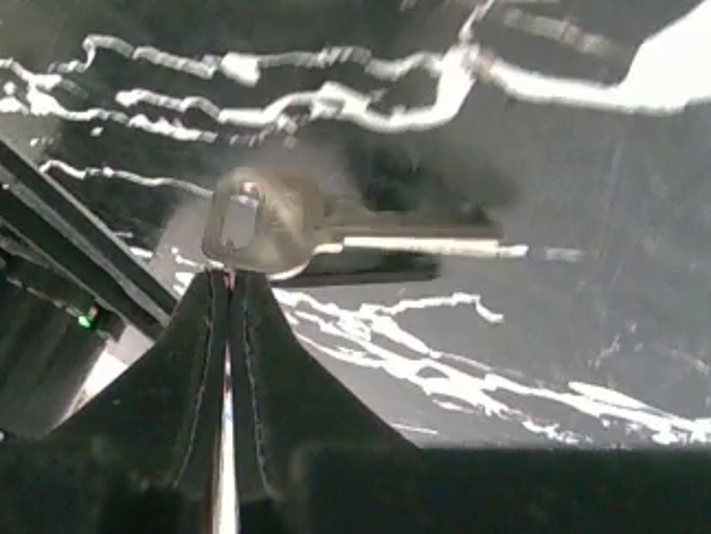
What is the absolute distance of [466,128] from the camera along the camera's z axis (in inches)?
5.34

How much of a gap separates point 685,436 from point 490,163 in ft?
0.378

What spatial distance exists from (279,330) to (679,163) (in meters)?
0.060

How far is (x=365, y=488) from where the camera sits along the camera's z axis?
3.3 centimetres

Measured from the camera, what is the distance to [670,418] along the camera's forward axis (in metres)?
0.218

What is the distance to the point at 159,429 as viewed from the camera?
8.0cm

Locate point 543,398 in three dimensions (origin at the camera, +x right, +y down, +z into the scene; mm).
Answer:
(49, 34, 242)

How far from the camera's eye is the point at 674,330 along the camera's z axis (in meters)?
0.173

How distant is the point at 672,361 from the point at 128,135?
4.90 inches

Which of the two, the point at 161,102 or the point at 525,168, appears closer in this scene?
the point at 525,168

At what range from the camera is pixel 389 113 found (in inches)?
5.49

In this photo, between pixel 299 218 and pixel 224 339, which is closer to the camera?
pixel 224 339

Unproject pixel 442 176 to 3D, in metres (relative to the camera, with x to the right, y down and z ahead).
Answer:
(0.015, -0.016, 0.152)

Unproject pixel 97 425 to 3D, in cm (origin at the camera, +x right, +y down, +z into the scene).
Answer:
(-2.4, 1.5, 8.0)

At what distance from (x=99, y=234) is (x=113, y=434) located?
0.703ft

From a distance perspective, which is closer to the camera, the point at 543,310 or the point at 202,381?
the point at 202,381

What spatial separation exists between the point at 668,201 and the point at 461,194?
0.115 ft

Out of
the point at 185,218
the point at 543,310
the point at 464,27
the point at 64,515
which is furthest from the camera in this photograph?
the point at 185,218

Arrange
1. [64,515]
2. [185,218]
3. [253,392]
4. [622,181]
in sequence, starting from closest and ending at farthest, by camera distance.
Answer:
[64,515] < [253,392] < [622,181] < [185,218]

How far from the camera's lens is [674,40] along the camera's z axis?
0.102 metres

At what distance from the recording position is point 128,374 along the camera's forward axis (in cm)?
9.5

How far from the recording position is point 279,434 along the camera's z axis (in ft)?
0.262

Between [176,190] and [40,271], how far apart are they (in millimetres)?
130
